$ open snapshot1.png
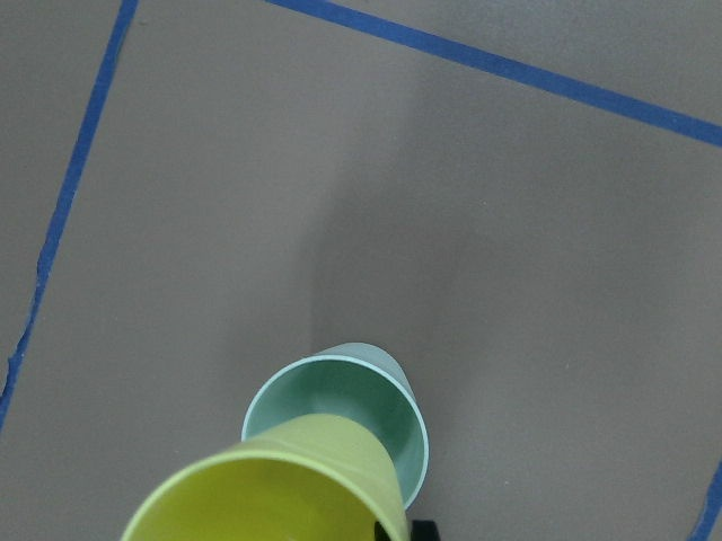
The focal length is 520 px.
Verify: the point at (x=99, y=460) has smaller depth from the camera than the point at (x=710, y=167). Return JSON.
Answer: {"answer": false}
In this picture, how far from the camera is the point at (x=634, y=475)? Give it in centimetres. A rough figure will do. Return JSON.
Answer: {"answer_cm": 28}
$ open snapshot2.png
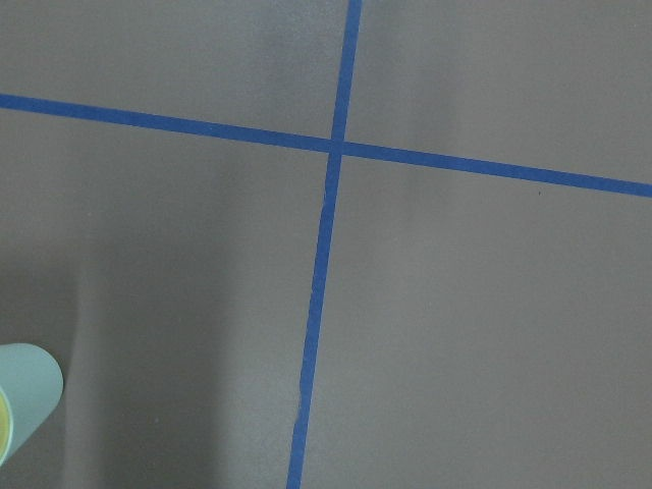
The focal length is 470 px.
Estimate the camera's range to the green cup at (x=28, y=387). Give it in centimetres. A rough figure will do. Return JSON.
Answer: {"answer_cm": 28}
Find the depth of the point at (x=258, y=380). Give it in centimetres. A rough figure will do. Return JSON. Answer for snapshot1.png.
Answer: {"answer_cm": 30}
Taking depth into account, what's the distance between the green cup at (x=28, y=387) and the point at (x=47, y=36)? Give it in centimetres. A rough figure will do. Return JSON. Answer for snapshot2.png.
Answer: {"answer_cm": 24}
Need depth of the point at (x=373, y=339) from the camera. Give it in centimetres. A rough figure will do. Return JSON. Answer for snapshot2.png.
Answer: {"answer_cm": 35}
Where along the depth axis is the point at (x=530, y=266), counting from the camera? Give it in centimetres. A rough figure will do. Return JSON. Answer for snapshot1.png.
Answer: {"answer_cm": 28}
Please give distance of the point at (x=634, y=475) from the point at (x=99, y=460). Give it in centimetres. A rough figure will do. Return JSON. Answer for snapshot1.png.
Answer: {"answer_cm": 31}
